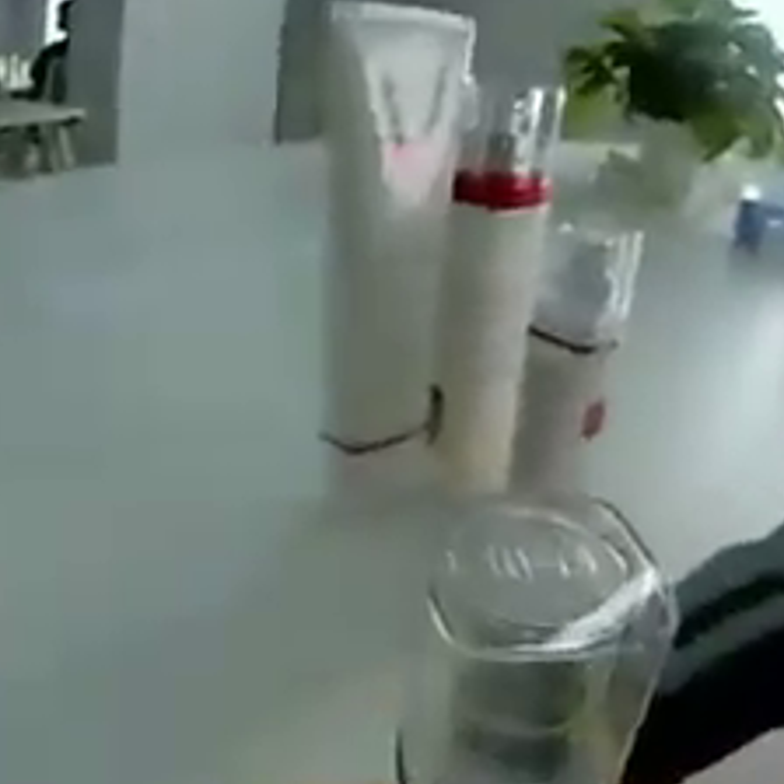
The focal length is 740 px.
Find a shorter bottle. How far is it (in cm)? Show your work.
Location: (589, 257)
Edge pixels: (525, 348), (611, 365)
Size in pixels = √((611 - 525)² + (365 - 348)²) = 88 px
Actual size ≈ 3.0 cm
Distance = focal length × actual size / size in pixels = 740 × 3.0 / 88 = 25.2 cm
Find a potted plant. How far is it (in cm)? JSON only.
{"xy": [684, 64], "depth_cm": 90.5}
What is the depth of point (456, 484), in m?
0.316
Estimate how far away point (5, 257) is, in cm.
53.2
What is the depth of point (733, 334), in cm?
54.8
